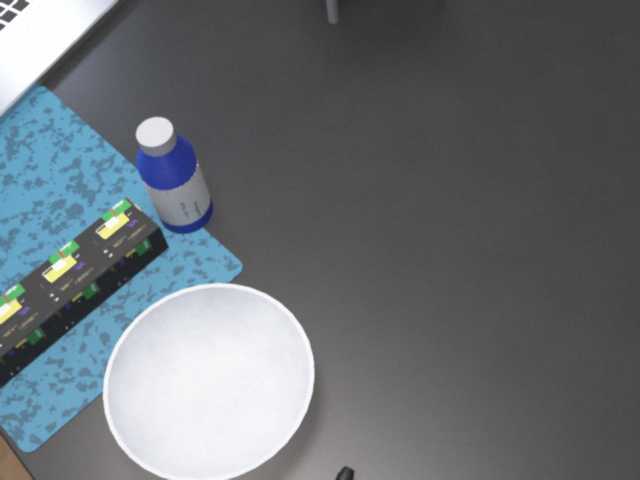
**How far is the bottle at column 172, row 177 from where the picture was taken?**
about 73.1 centimeters

**How far away does the bowl at column 208, row 383 sit from the point where this was shot?**
about 72.0 centimeters

**Where along the depth axis is point column 299, row 336, counting from the camera?**
about 68.7 centimeters

